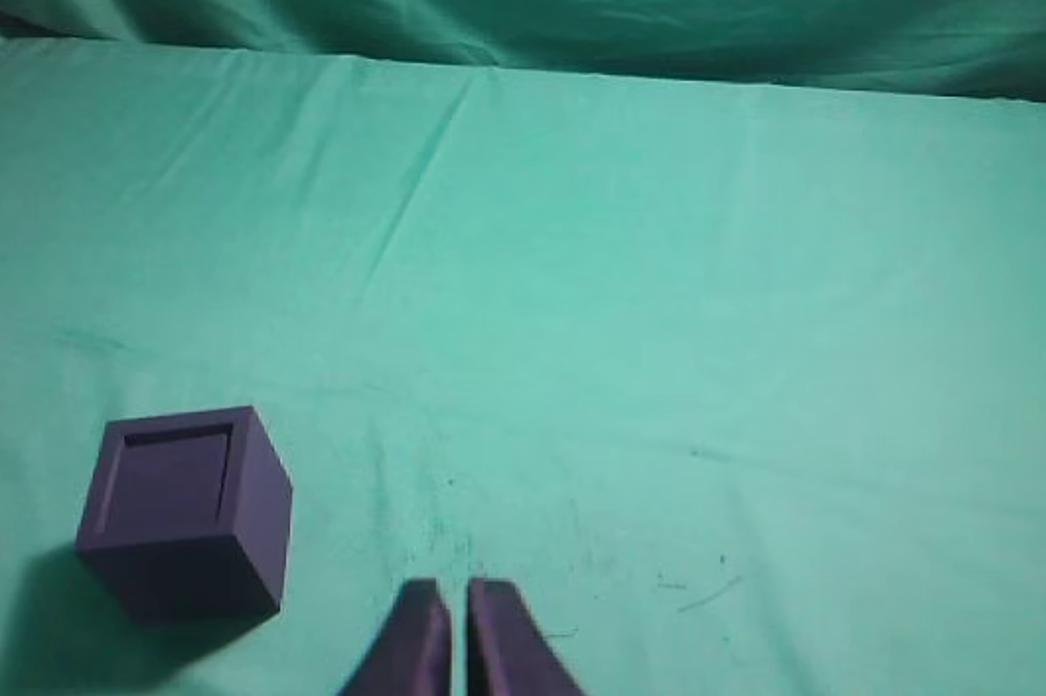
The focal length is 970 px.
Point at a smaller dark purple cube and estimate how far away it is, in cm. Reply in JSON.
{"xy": [186, 511], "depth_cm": 46.4}
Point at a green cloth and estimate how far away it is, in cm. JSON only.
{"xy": [709, 363], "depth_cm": 57.8}
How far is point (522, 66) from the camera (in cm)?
84.1
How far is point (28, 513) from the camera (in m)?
0.577
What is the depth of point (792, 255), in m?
0.625
